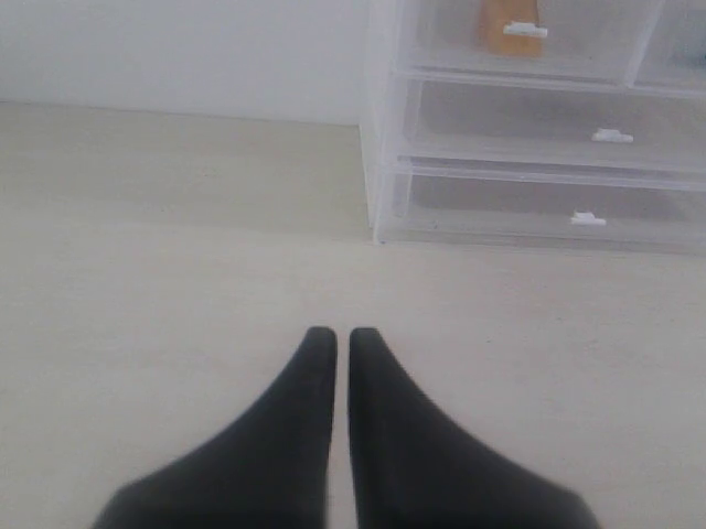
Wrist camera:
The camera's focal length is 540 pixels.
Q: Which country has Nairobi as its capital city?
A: Nairobi is the capital city of Kenya.
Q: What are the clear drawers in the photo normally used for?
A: They are normally used for storing small items.
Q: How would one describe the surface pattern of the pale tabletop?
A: Mostly plain, with faint mottling
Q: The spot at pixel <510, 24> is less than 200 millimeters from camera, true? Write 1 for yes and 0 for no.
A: 0
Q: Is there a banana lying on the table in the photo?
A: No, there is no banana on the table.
